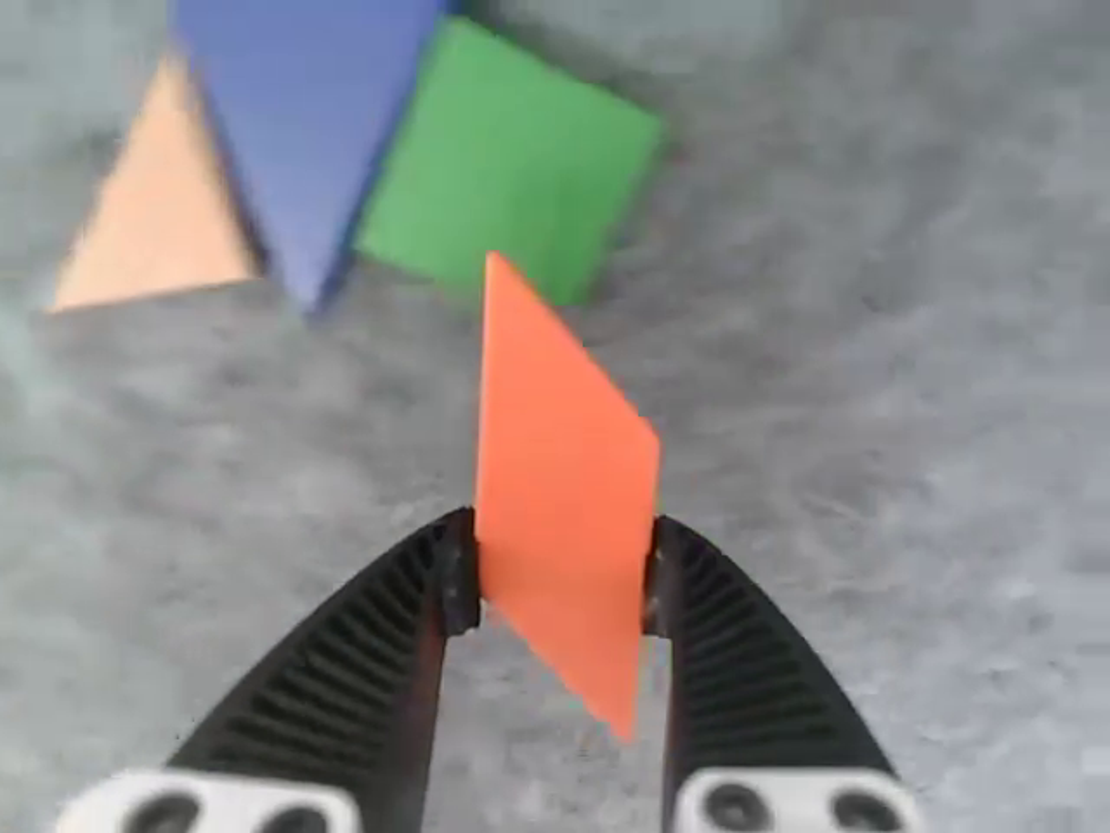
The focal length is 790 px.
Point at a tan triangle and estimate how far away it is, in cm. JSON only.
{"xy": [156, 216], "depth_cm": 12.9}
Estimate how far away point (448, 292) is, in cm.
14.0
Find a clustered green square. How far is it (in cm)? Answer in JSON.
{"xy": [512, 157], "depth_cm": 12.4}
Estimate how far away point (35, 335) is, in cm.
14.7
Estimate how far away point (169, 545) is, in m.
0.16
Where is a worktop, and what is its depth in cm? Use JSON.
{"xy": [901, 346], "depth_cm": 14.1}
